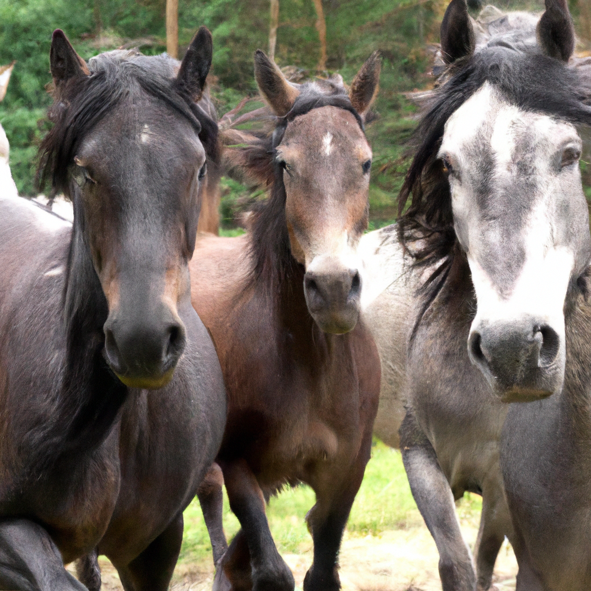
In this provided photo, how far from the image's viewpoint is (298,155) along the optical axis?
766 cm

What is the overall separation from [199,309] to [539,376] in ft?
15.4

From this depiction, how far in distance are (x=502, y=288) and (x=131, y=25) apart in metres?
19.3

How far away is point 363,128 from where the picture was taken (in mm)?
8227

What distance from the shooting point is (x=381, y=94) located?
57.1 feet

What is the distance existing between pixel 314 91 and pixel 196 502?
7744mm

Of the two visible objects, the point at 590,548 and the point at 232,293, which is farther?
the point at 232,293

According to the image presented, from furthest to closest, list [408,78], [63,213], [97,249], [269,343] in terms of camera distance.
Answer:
[408,78], [63,213], [269,343], [97,249]

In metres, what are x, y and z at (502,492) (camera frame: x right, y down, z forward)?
(1.09, 1.03, 8.73)

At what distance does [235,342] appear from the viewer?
27.8ft

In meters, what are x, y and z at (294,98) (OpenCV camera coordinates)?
(0.00, -0.98, 8.32)

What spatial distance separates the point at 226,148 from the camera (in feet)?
29.9

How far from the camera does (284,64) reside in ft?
74.4

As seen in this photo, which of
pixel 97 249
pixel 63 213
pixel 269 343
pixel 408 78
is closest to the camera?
pixel 97 249

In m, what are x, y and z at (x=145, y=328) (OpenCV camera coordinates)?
(-0.42, 0.09, 4.62)

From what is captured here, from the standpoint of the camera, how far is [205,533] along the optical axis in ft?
40.5

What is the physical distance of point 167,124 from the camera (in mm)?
5277

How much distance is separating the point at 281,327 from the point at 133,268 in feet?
11.6

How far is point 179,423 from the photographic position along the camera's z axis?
21.3 feet

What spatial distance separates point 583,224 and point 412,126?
2300 mm

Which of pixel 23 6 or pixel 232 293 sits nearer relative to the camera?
pixel 232 293

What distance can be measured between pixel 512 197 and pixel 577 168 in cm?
42

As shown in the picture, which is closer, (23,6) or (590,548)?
(590,548)
